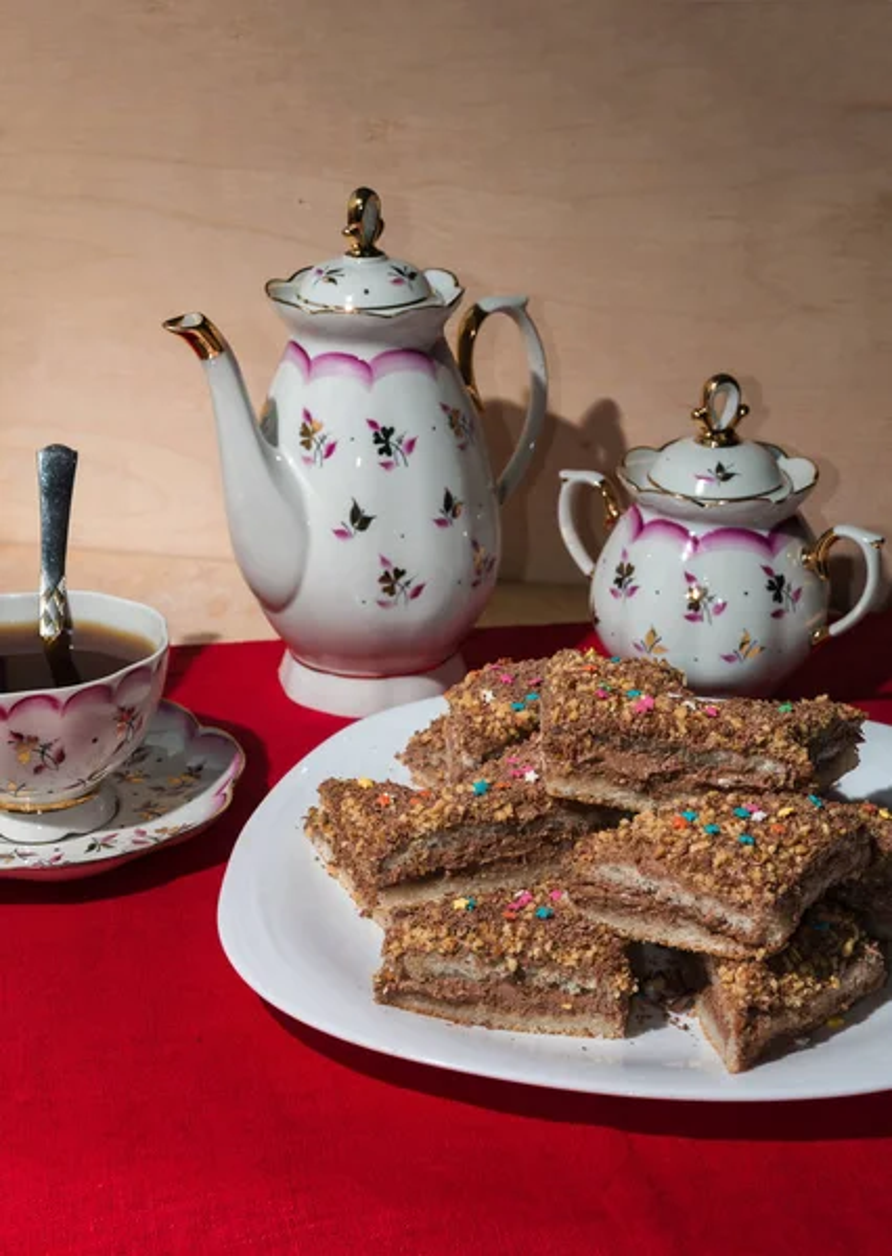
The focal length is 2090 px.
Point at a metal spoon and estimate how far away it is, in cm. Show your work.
Pixel: (55, 559)
Endpoints: (55, 446), (57, 687)
Size in the image = √((57 - 55)² + (687 - 446)²) = 241 px
Physical size ≈ 10.2 cm
Depth = focal length × physical size / size in the image = 2090 × 10.2 / 241 = 88.5 cm
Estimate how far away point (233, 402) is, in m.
0.928
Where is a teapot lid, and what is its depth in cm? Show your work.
Pixel: (365, 273)
Endpoints: (271, 279), (455, 277)
Size in the image = √((455 - 271)² + (279 - 277)²) = 184 px
Physical size ≈ 8.1 cm
Depth = focal length × physical size / size in the image = 2090 × 8.1 / 184 = 92.0 cm
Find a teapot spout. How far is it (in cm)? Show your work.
Pixel: (250, 474)
Endpoints: (202, 315), (287, 603)
Size in the image = √((287 - 202)² + (603 - 315)²) = 300 px
Physical size ≈ 13.5 cm
Depth = focal length × physical size / size in the image = 2090 × 13.5 / 300 = 94.0 cm
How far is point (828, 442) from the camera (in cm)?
111.1
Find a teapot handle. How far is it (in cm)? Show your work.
Pixel: (534, 379)
Endpoints: (495, 298), (511, 492)
Size in the image = √((511 - 495)² + (492 - 298)²) = 195 px
Physical size ≈ 9.3 cm
Depth = focal length × physical size / size in the image = 2090 × 9.3 / 195 = 99.7 cm
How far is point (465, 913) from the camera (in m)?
0.774
